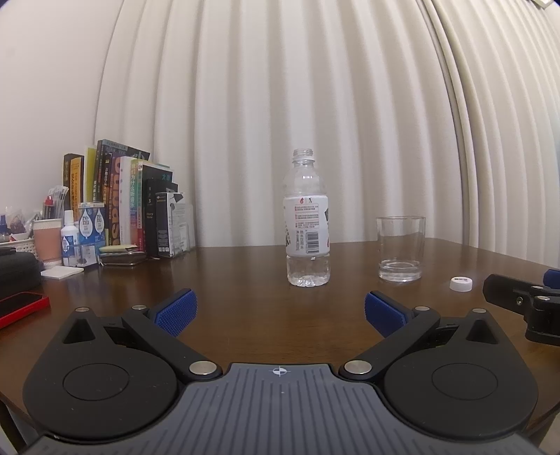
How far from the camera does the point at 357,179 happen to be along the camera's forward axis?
0.760m

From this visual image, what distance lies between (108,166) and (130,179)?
6.7 centimetres

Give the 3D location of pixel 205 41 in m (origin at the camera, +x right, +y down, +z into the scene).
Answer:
(-0.259, -0.686, 0.700)

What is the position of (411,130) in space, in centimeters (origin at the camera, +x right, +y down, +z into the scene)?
(42.1, -34.8, 71.9)

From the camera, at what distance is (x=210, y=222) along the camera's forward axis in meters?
0.756

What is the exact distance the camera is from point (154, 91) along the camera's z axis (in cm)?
72.3

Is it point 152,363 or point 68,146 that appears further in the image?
point 68,146

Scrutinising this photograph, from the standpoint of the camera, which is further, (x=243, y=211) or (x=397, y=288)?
(x=243, y=211)

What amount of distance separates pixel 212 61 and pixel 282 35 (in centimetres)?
25.5

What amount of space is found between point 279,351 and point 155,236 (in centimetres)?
48.0

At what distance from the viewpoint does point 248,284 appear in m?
0.363

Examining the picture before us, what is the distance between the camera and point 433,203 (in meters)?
0.746

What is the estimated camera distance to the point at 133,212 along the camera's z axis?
1.832ft

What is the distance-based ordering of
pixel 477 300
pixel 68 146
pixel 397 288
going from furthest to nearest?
pixel 68 146 → pixel 397 288 → pixel 477 300

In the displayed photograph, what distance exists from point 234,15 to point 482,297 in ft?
3.558

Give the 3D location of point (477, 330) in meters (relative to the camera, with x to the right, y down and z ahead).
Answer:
(0.077, 0.036, 0.076)

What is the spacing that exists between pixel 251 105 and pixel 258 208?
0.324 meters

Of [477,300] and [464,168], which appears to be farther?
[464,168]

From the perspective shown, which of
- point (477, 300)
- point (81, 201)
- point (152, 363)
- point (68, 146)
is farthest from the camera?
point (68, 146)

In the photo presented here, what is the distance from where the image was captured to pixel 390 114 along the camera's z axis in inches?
28.44

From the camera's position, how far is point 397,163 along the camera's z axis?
734 millimetres

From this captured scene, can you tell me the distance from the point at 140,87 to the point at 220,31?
0.346 meters

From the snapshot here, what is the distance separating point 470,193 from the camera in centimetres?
66.4
